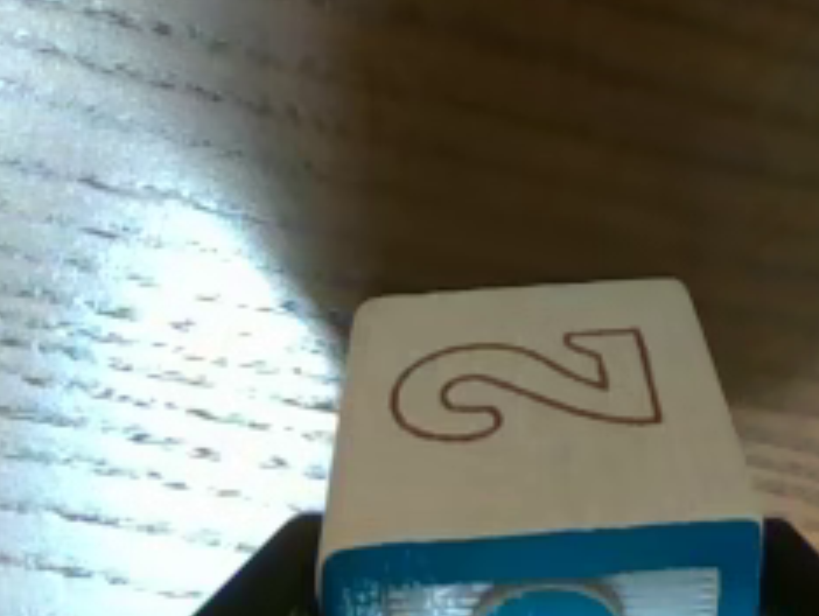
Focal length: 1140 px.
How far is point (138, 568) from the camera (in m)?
0.111
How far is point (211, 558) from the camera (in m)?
0.111
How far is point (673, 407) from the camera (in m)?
0.085
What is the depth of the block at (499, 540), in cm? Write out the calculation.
Actual size ≈ 2.9 cm
Opposite edges: (323, 540), (761, 540)
Size in pixels = 761 - 323 = 438 px
Distance from the camera = focal length × actual size / size in pixels = 1140 × 2.9 / 438 = 7.5 cm
